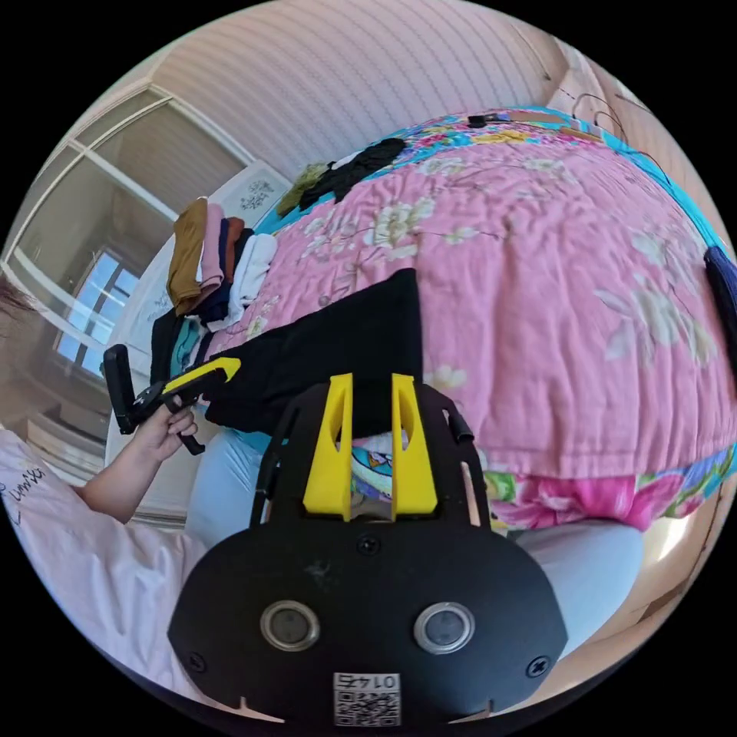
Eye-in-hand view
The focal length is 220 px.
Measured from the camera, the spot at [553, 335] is 14.1 centimeters away.
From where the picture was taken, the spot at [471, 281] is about 20.3 centimeters away.
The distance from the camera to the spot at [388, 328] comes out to 23.3 centimeters.
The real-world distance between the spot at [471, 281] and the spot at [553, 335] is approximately 10.2 centimeters.
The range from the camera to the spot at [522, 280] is 17.0 centimeters.
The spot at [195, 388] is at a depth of 25.3 centimeters.
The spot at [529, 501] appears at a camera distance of 13.5 centimeters.
